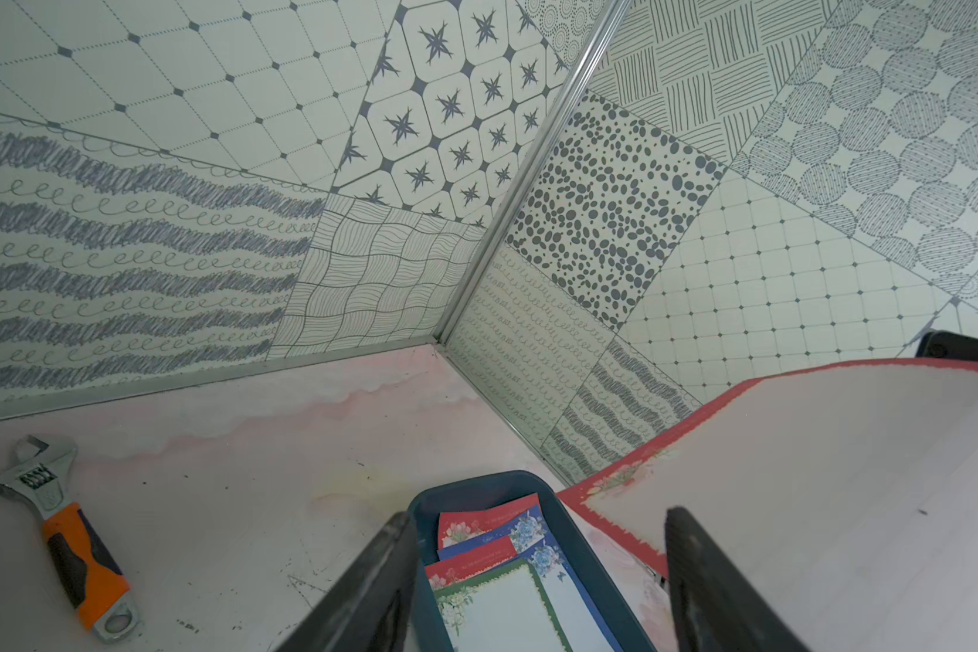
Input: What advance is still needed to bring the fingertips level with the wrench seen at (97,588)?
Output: 11.8 cm
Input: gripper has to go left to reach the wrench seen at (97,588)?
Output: yep
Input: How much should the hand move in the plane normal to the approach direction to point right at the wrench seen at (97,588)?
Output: left by 34.1 cm, down by 22.9 cm
